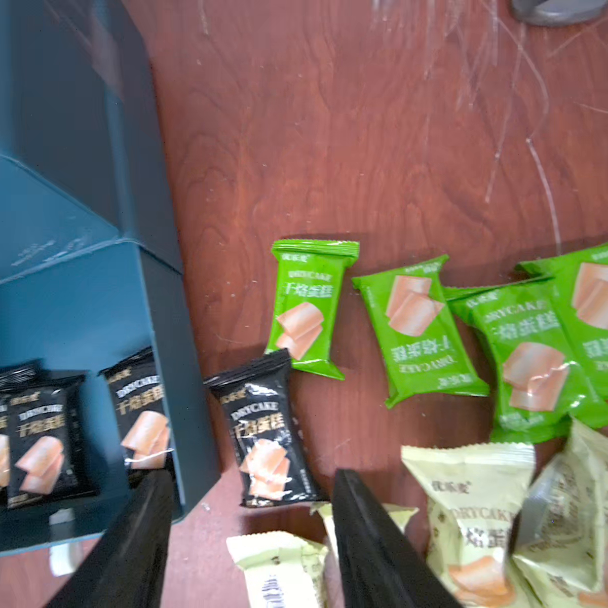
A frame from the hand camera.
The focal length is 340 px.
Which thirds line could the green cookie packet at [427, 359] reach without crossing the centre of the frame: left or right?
right

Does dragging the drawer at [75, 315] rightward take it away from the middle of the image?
no

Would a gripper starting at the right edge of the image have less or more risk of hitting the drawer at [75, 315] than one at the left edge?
less

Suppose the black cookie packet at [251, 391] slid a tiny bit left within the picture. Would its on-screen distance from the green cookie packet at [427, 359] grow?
yes

